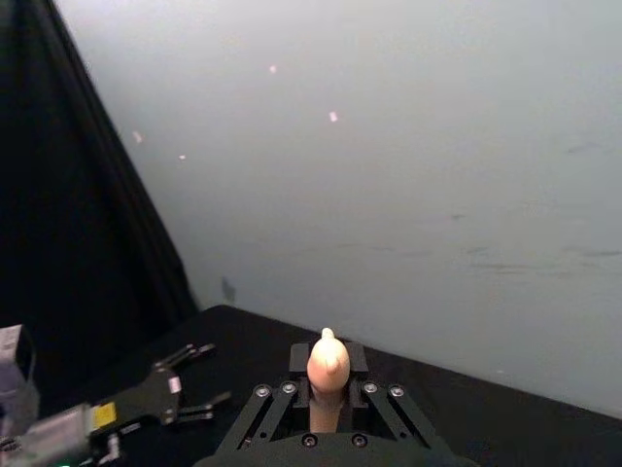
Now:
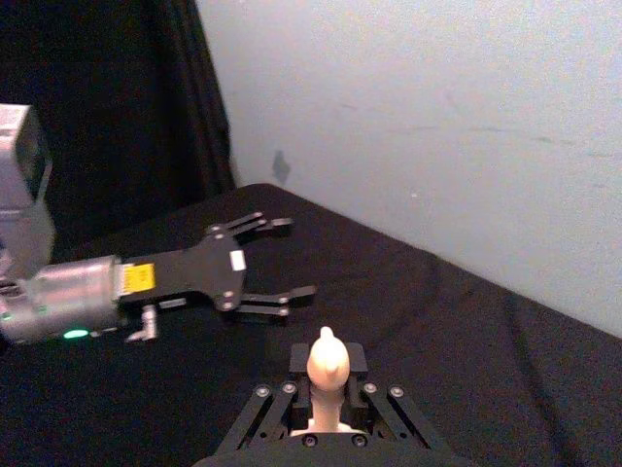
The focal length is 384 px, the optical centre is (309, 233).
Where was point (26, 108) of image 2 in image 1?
[20, 326]
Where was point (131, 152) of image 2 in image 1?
[100, 303]
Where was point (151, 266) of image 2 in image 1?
[112, 404]
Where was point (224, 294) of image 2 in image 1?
[166, 412]
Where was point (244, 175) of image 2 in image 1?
[202, 300]
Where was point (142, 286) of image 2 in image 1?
[106, 421]
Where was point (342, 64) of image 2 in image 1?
[249, 212]
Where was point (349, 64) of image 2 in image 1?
[253, 211]
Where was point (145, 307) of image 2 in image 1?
[109, 436]
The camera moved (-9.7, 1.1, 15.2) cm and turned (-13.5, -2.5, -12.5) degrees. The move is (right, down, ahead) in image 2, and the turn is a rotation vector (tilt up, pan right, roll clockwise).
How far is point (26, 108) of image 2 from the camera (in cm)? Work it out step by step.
Same point in image 1: (20, 326)
Lens distortion: small
With the camera's turn undone = (20, 326) rotated by (13.5, 2.5, 12.5) degrees = (45, 173)
Shift in y = 173 - 108 = 65 px
Pixels from centre = 173 - 233 = -60 px
Depth = (focal length * move down - pixels from centre * move ahead) / shift = (384 * 1.1 - (-60) * 15.2) / 65 = (422.4 - (-912)) / 65 = 1334.4 / 65 = 20.5 cm
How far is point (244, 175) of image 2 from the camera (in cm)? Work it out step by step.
Same point in image 1: (202, 300)
Lens distortion: small
With the camera's turn undone = (202, 300) rotated by (13.5, 2.5, 12.5) degrees = (218, 187)
Shift in x = 218 - 244 = -26 px
Pixels from centre = 218 - 309 = -91 px
Depth = (focal length * move right - pixels from centre * move ahead) / shift = (384 * (-9.7) - (-91) * 15.2) / (-26) = (-3724.8 - (-1383.2)) / (-26) = -2341.6 / (-26) = 90.1 cm
